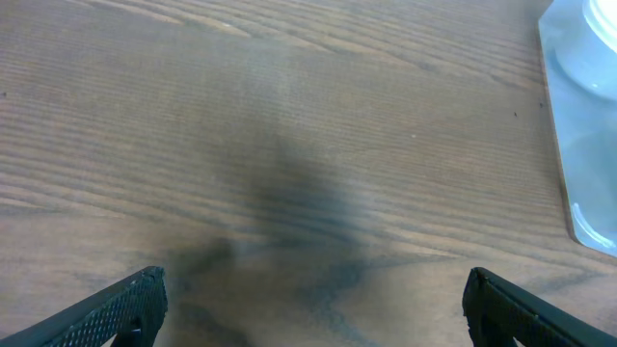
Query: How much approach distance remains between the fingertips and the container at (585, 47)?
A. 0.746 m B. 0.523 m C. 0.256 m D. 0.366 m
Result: C
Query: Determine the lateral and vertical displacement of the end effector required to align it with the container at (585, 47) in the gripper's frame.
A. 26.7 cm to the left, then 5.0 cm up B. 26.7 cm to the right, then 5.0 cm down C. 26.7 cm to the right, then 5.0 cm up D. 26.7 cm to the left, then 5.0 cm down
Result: C
